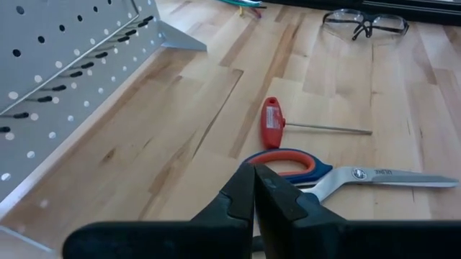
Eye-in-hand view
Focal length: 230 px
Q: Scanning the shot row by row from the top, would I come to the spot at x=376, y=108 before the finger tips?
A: Yes.
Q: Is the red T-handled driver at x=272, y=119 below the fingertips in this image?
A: No.
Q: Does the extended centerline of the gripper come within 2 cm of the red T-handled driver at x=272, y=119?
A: No
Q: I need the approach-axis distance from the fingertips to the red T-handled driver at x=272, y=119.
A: Approx. 5.9 in.
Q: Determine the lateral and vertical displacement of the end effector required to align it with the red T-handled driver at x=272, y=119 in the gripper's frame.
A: 1.3 in right, then 0.8 in down.
